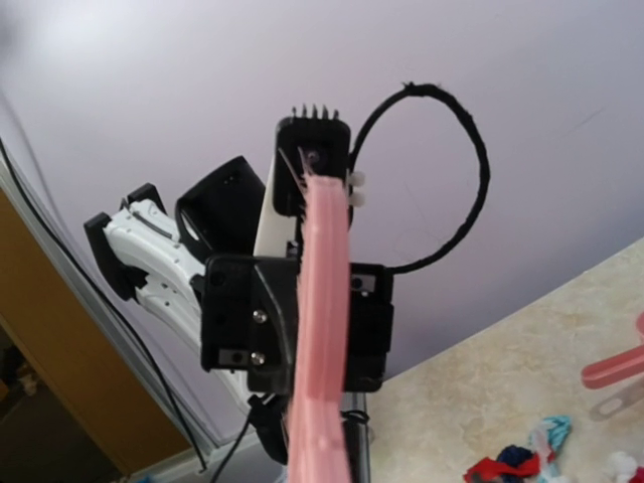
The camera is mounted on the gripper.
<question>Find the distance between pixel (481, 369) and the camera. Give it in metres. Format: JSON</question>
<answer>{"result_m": 0.628}</answer>
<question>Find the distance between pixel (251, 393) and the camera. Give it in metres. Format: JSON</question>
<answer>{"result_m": 0.522}</answer>
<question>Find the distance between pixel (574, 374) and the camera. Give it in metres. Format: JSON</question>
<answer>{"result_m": 0.516}</answer>
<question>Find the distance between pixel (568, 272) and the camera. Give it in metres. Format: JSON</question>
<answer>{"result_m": 0.736}</answer>
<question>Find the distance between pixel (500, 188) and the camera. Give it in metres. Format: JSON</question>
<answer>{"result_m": 0.702}</answer>
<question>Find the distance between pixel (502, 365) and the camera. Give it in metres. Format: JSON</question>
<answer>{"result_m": 0.608}</answer>
